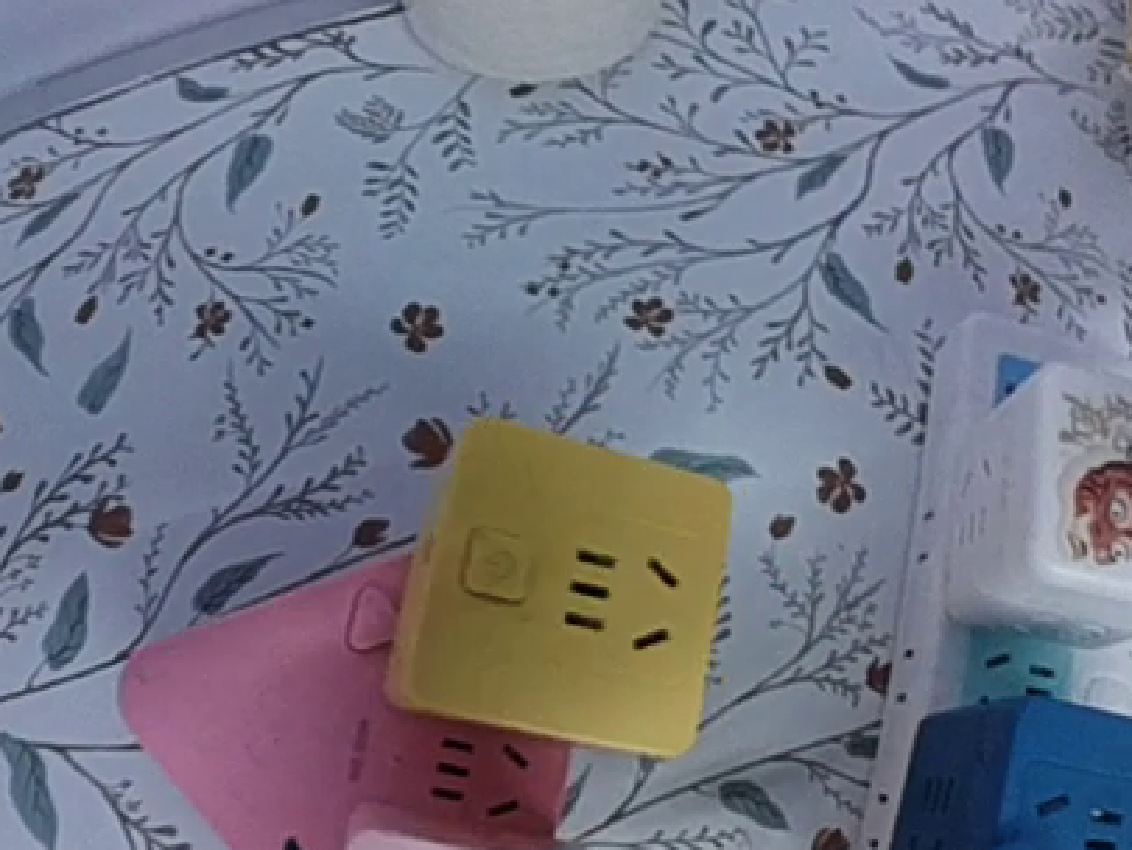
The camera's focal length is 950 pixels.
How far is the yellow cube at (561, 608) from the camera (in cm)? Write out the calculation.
Actual size ≈ 5.8 cm
Edges: (536, 734), (594, 446)
Size in pixels = √((594 − 536)² + (734 − 446)²) = 294 px
Depth = focal length × actual size / size in pixels = 950 × 5.8 / 294 = 18.7 cm
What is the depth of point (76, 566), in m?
0.264
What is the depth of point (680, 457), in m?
0.291
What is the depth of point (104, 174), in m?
0.310
